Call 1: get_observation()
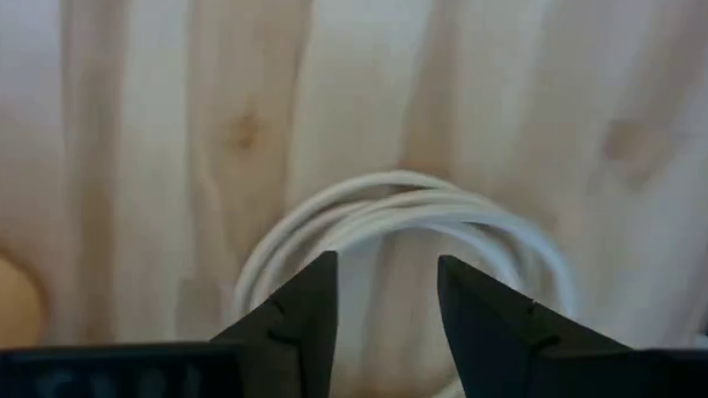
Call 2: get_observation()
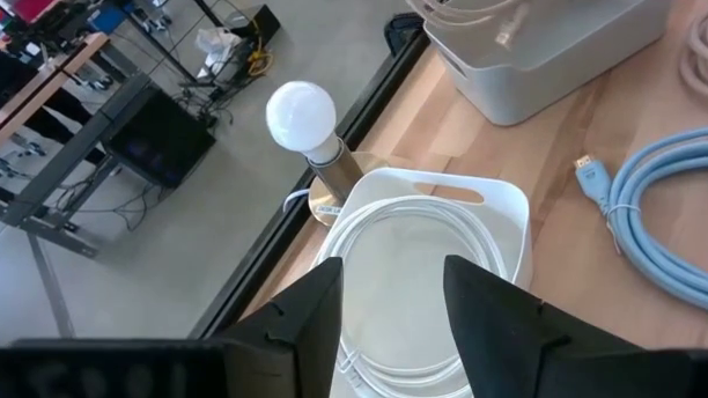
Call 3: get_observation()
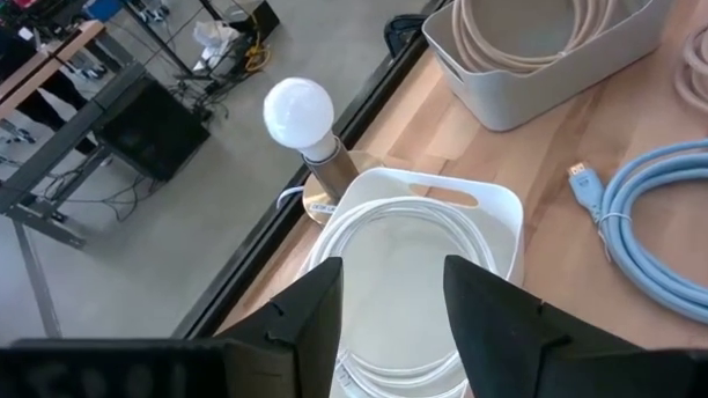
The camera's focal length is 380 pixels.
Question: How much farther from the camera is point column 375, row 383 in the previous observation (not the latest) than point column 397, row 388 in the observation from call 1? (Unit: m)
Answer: 0.048 m.

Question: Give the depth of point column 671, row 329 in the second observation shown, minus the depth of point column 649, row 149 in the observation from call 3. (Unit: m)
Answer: -0.071 m.

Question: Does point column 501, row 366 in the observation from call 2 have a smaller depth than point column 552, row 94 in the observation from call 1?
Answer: Yes.

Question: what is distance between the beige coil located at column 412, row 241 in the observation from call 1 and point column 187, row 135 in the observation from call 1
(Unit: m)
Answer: Around 0.104 m.

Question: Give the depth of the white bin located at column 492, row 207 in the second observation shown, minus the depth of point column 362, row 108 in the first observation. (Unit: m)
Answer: 0.114 m.

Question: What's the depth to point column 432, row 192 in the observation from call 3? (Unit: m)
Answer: Around 0.369 m.

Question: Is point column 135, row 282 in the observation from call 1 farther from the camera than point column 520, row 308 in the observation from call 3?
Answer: Yes.

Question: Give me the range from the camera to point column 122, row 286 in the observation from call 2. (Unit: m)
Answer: Around 2.128 m.

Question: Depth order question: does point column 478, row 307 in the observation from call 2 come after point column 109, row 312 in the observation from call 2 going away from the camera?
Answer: No.

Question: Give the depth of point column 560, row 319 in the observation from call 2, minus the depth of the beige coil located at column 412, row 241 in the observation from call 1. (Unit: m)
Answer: -0.104 m.

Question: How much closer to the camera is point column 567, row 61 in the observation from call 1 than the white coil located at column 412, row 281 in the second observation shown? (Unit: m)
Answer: 0.168 m.

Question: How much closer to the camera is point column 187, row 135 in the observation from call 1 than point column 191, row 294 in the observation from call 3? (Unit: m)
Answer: 1.592 m.

